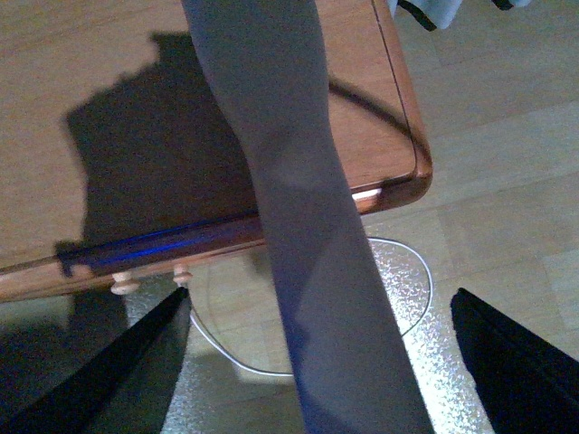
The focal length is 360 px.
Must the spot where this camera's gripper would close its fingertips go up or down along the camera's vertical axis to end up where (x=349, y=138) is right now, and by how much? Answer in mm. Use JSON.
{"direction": "up", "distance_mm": 56}

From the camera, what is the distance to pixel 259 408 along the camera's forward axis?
64.1cm

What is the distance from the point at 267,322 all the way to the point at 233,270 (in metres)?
0.112

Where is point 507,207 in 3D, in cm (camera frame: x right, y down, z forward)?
(38.6, -2.4, 63.2)

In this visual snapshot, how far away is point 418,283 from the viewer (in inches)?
24.91

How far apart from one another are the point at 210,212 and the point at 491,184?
2.070 feet

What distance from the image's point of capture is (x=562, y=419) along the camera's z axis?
65 millimetres

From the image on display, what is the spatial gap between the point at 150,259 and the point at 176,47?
0.095 meters

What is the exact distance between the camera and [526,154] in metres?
0.639

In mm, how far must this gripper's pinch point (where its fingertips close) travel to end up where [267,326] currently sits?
581

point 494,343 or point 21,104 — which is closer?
point 494,343

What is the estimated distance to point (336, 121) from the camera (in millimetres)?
149

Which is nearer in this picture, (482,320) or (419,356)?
(482,320)

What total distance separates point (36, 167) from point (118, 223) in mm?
50

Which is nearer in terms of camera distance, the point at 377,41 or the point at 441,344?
the point at 377,41

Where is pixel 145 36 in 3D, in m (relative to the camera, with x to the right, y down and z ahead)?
(-0.066, -0.085, 0.163)

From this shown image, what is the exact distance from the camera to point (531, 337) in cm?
7.8

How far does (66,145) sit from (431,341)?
2.055 feet

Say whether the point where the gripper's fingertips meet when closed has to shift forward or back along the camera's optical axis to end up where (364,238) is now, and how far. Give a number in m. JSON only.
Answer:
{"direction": "back", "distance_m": 0.023}

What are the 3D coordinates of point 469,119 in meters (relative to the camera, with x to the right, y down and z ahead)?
(0.331, -0.187, 0.659)

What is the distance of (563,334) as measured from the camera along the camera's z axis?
603 millimetres

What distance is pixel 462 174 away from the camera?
2.126 feet

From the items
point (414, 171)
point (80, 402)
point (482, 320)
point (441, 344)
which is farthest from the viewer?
point (441, 344)

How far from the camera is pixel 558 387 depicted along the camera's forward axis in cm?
6.5

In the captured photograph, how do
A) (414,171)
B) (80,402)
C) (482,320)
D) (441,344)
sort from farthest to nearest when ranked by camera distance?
(441,344) → (414,171) → (482,320) → (80,402)

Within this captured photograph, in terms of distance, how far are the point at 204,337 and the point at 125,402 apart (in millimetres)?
632

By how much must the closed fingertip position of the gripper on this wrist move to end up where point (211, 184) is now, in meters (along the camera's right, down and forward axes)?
(-0.041, -0.038, 0.052)
